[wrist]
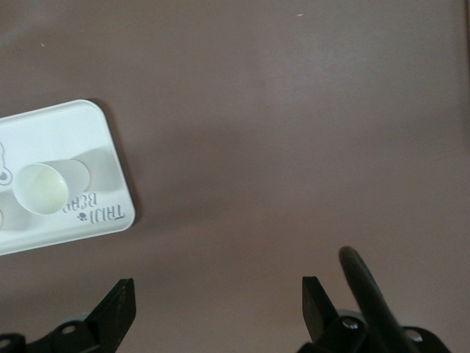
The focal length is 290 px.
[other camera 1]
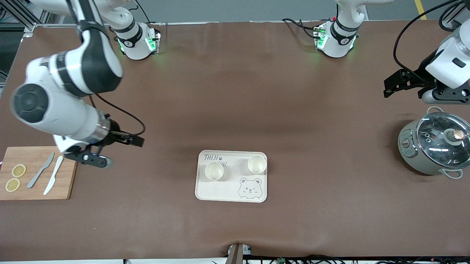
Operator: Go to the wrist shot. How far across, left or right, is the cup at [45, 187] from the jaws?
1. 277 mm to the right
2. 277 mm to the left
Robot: 2
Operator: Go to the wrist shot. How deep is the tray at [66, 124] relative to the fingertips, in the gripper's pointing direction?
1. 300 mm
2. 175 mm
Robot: 1
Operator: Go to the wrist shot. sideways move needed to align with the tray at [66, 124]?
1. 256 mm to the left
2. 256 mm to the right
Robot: 1
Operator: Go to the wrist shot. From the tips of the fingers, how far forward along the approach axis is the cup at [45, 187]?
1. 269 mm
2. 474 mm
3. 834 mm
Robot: 1
